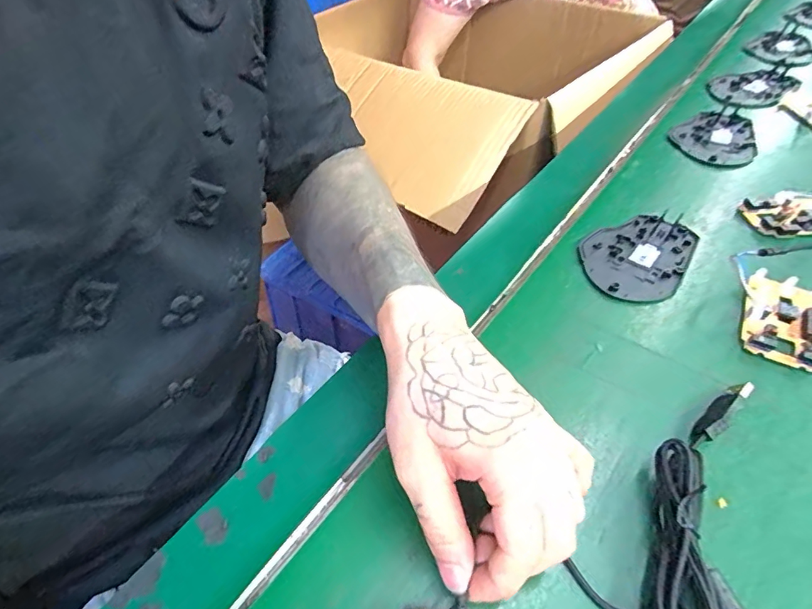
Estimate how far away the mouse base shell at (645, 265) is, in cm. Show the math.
Endpoints: (576, 249), (696, 248)
Actual size ≈ 9.6 cm
Size in pixels = √((696 - 576)² + (249 - 248)²) = 120 px
Focal length ≈ 450 px
Depth = focal length · actual size / size in pixels = 450 · 9.6 / 120 = 36.0 cm
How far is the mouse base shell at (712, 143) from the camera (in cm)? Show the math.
Endpoints: (667, 139), (756, 139)
Actual size ≈ 9.2 cm
Size in pixels = 756 - 667 = 89 px
Depth = focal length · actual size / size in pixels = 450 · 9.2 / 89 = 46.5 cm
